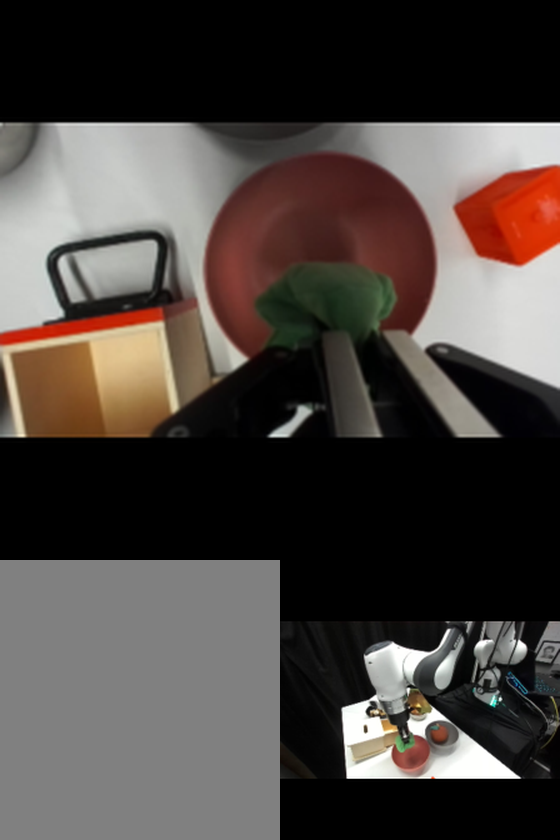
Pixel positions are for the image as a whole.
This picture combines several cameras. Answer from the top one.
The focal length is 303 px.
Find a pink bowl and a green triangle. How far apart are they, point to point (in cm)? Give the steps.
Pink bowl: at (376, 206), depth ≈ 24.6 cm
Green triangle: at (328, 303), depth ≈ 13.0 cm
Offset in the image plane ≈ 9.2 cm
Depth offset = 24.6 - 13.0 = 11.6 cm
Straight-line distance = √(offset in the image plane² + depth offset²) = √(9.2² + 11.6²) = 14.8 cm
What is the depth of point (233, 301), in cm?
25.3
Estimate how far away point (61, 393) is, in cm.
25.0
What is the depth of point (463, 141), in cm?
26.6
